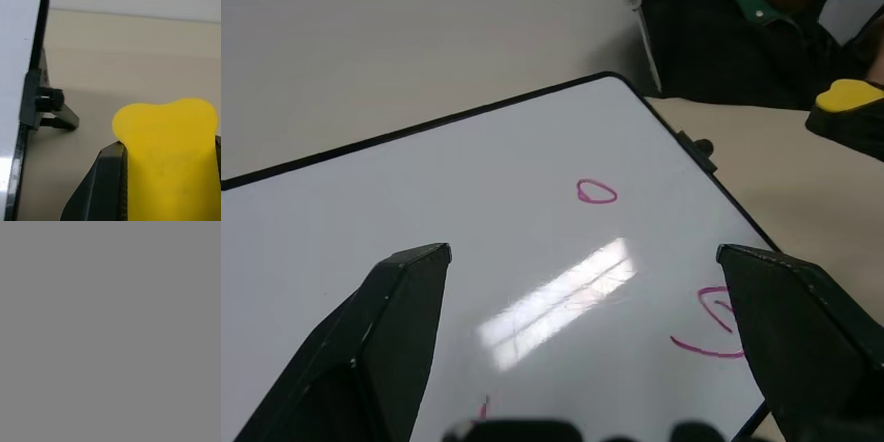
camera depth of the yellow eraser at pixel (175, 188)	8.5 centimeters
measured depth of the spot at (189, 148)	9.1 centimeters
viewer distance to the spot at (180, 194)	8.4 centimeters
the spot at (178, 132) depth (from camera)	9.4 centimeters
the spot at (137, 158) distance to camera	9.3 centimeters
the spot at (154, 180) depth from viewpoint	8.8 centimeters
Distance (the yellow eraser at pixel (175, 188), the spot at (162, 169))	0.7 centimeters
depth to the spot at (108, 157)	8.3 centimeters
